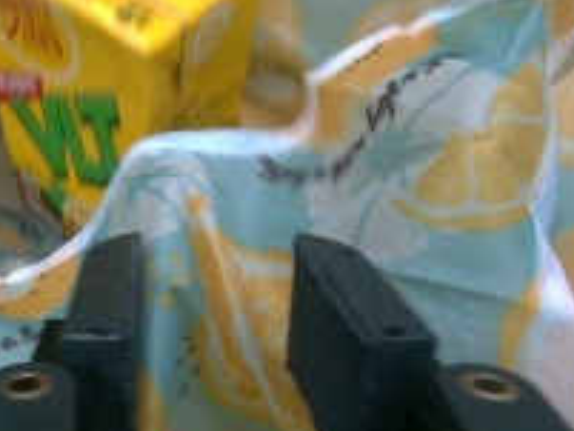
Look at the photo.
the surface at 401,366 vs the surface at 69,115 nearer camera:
the surface at 401,366
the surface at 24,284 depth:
14 centimeters
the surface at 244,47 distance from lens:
15 centimeters
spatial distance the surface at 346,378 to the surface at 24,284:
10 centimeters
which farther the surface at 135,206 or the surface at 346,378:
the surface at 135,206
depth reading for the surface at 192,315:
11 centimeters
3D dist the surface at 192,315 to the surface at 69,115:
7 centimeters
